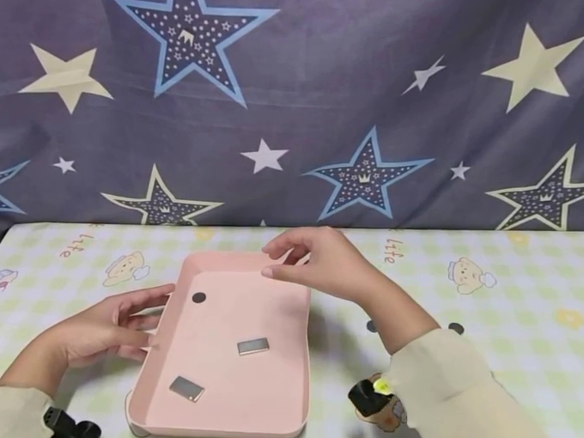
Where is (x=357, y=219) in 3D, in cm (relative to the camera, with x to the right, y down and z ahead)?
(11.1, 0.1, 70.2)

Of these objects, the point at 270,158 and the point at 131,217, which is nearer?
the point at 270,158

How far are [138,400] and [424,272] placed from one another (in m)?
0.423

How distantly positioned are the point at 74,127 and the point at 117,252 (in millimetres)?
221

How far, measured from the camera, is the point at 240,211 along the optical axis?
677 mm

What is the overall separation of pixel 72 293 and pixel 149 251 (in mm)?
126

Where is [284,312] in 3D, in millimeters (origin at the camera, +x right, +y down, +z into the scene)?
(-10, 138, 562)

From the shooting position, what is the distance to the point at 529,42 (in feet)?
1.670

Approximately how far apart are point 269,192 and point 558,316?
1.435ft

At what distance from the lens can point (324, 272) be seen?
405 mm

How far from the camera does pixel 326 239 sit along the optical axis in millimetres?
417

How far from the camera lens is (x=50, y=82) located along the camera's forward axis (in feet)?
1.776

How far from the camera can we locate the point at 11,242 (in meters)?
0.694

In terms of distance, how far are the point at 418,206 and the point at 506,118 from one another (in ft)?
0.622

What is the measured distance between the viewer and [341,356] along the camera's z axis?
51.2cm

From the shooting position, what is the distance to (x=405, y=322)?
1.202 ft

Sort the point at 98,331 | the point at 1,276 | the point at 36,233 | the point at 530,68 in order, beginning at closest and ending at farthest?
the point at 98,331
the point at 530,68
the point at 1,276
the point at 36,233

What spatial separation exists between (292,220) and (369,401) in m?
0.394

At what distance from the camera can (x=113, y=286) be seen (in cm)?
61.4

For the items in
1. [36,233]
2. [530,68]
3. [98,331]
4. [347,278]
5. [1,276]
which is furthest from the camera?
[36,233]

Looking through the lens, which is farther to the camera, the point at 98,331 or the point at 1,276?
the point at 1,276

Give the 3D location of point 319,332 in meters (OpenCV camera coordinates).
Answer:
(0.035, 0.163, 0.542)

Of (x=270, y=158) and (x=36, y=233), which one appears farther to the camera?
(x=36, y=233)
